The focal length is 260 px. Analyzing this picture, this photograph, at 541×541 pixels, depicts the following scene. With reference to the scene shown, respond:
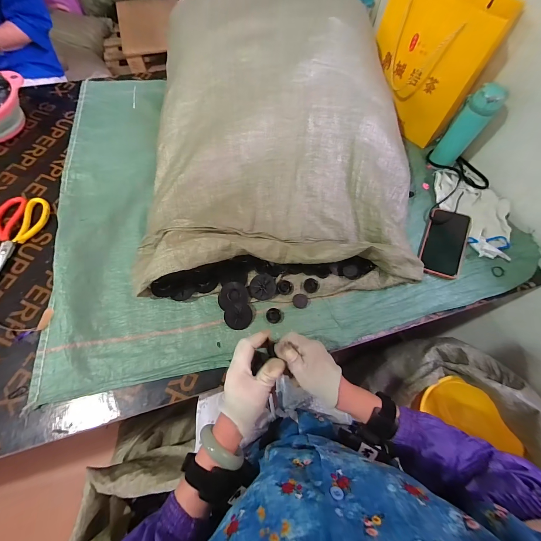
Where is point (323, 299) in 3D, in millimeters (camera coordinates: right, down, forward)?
(104, 57, 518)

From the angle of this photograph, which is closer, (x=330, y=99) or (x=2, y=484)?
(x=330, y=99)

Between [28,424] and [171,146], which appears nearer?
[28,424]

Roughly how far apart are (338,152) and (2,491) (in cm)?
149.2

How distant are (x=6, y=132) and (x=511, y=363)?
4.453 ft

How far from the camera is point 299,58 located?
1.622 ft

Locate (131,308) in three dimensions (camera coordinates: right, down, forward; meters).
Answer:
(-0.261, 0.072, 0.498)

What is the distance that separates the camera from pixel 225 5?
524 mm

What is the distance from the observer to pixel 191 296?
50.3 centimetres

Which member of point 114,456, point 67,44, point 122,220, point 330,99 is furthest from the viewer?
point 67,44

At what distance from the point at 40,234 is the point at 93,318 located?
0.771ft

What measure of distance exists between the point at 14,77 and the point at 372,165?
84.6 cm

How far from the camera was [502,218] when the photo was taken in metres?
0.556

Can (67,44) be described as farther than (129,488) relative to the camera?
Yes

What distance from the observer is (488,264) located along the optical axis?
0.532 metres

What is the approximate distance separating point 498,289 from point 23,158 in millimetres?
1070

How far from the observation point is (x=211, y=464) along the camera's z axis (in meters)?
0.325

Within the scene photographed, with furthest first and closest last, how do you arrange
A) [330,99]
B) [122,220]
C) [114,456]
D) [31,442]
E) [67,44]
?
[67,44] > [114,456] > [122,220] > [330,99] > [31,442]

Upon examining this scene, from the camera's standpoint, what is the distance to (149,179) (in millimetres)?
610

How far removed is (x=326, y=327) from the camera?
49.5 centimetres

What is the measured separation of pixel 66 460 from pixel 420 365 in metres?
1.233

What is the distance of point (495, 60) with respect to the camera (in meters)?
0.555

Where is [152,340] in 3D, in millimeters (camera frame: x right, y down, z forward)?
(-212, 125, 474)
